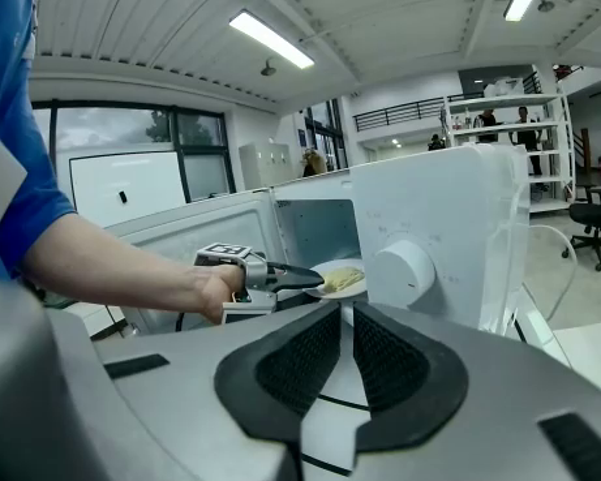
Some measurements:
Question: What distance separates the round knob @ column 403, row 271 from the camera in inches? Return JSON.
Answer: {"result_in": 3.8}

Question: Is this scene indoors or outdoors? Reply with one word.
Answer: Indoors

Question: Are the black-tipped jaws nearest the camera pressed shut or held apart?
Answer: The jaws nearest the camera are open, with a gap between their black tips.

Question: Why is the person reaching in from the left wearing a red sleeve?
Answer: The sleeve is actually blue, not red.

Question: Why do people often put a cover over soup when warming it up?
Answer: A cover helps keep the soup from splattering and holds in the heat and moisture.

